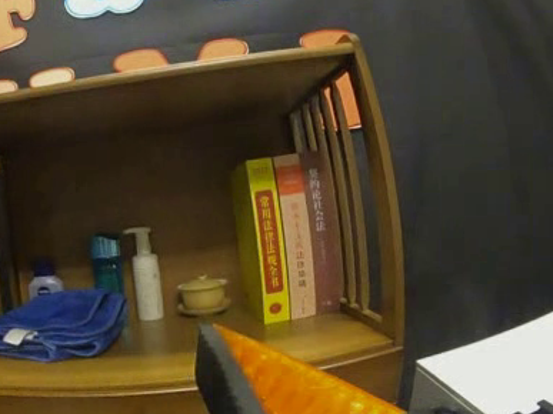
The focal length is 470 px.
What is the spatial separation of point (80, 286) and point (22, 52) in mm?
851

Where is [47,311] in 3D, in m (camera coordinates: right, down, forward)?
(-0.310, 0.181, 0.595)

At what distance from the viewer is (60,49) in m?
1.164

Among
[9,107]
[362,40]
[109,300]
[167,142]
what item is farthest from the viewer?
[362,40]

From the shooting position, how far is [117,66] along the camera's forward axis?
120.3 centimetres

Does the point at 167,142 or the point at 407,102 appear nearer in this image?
the point at 167,142

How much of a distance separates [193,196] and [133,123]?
20.6 centimetres

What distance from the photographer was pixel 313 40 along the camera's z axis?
136.6 cm

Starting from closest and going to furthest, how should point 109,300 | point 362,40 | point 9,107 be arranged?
point 9,107 < point 109,300 < point 362,40

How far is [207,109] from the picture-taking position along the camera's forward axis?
0.719 metres

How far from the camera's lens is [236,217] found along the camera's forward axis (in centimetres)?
85.7

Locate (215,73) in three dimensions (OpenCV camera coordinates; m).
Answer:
(-0.067, -0.181, 0.535)

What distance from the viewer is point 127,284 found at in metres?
0.829

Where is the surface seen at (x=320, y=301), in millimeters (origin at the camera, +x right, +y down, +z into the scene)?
(77, 166, 719)

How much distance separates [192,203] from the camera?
33.72 inches

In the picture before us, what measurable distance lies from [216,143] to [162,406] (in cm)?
55.6

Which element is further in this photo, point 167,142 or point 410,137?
point 410,137

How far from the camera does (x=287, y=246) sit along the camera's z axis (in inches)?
27.84

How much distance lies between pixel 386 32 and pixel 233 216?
3.234 feet

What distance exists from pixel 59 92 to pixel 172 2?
0.957 metres

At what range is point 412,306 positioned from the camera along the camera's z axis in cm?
136.3

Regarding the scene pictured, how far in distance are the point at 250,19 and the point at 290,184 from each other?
858 mm
